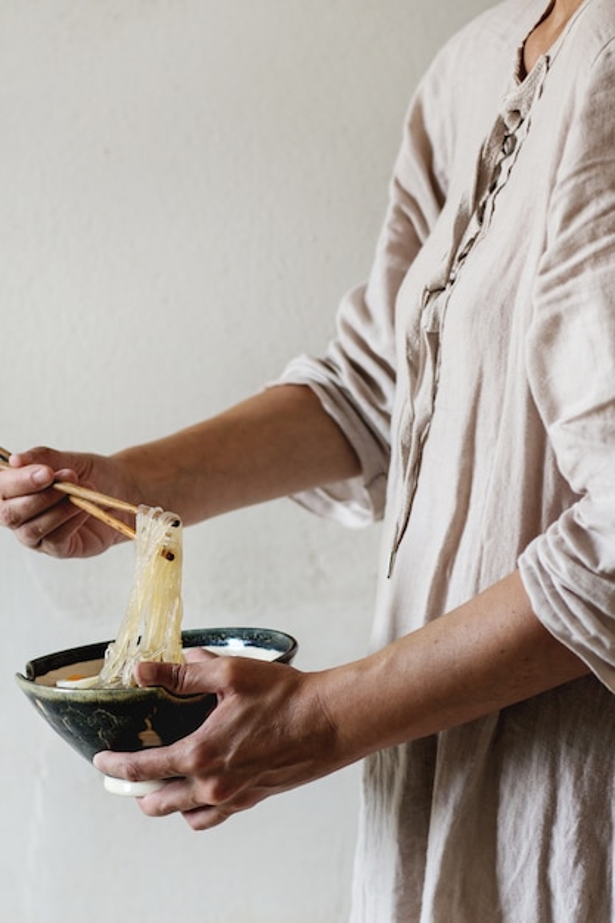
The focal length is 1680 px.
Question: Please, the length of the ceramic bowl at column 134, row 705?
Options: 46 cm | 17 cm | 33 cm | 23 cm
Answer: 17 cm

